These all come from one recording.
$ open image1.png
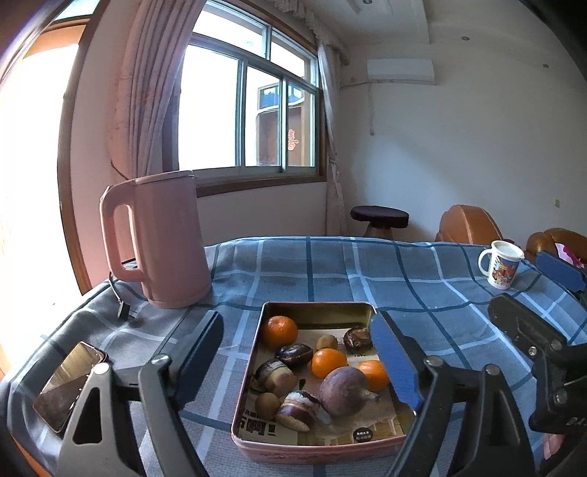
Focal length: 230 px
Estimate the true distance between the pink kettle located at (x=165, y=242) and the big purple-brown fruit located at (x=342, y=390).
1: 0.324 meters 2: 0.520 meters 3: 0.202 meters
1
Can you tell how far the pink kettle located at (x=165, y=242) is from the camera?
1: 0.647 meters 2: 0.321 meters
2
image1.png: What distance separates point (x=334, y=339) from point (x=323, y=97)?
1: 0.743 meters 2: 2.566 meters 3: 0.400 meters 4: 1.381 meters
2
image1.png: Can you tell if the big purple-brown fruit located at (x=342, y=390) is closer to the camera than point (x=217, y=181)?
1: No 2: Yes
2
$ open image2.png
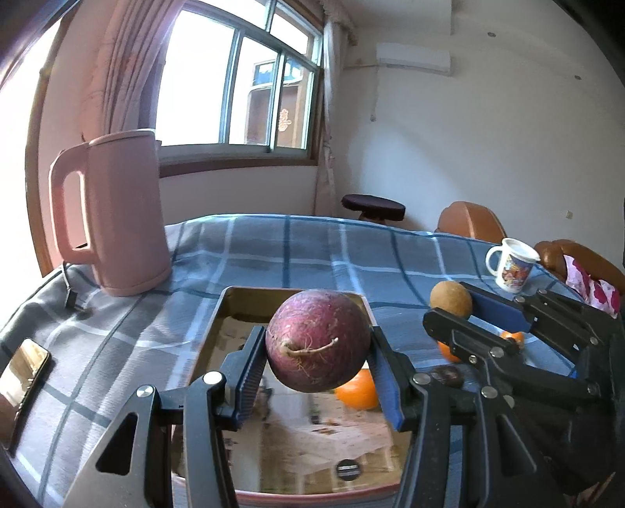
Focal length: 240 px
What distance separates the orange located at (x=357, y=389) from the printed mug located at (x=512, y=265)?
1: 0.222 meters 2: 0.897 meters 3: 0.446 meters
3
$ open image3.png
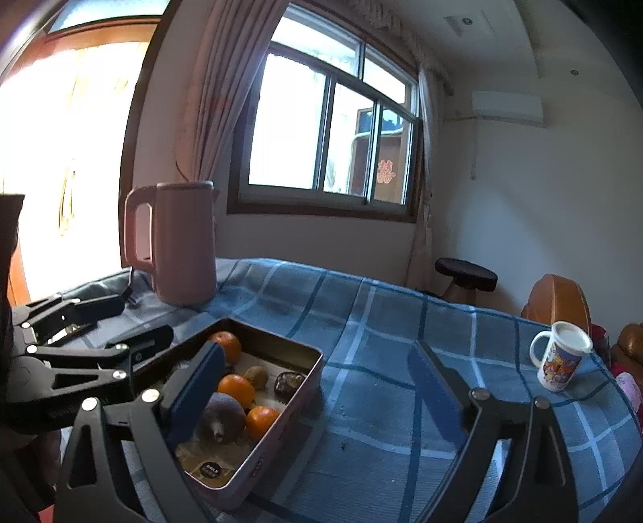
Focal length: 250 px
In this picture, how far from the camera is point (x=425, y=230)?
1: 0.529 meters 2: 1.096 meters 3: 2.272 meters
3
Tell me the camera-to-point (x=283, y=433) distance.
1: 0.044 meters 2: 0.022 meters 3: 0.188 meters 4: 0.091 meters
3
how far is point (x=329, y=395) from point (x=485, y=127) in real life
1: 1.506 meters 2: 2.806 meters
2
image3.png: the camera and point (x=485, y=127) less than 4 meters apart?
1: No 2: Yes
2
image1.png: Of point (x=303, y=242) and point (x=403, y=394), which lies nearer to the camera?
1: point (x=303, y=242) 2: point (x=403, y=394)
2
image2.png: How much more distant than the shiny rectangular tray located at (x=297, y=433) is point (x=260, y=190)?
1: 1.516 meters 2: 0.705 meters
1
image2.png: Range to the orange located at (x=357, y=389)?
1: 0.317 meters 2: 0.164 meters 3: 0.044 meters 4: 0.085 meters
2
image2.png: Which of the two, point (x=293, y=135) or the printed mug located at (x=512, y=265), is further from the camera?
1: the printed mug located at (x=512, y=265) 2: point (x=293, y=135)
2
